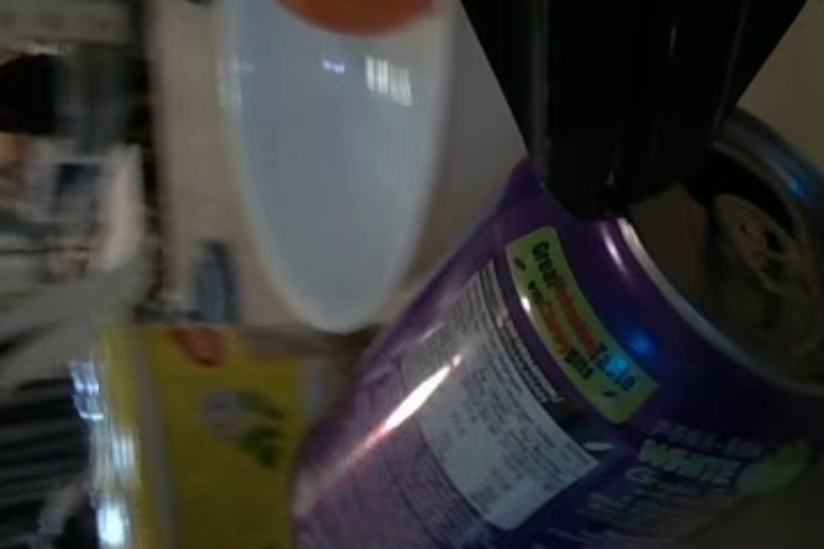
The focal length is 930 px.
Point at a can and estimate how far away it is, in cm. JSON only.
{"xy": [588, 387], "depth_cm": 12.9}
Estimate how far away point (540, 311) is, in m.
0.130
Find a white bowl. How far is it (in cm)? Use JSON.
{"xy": [379, 145], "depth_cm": 30.6}
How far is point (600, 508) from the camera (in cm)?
14.1
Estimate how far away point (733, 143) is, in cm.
13.9
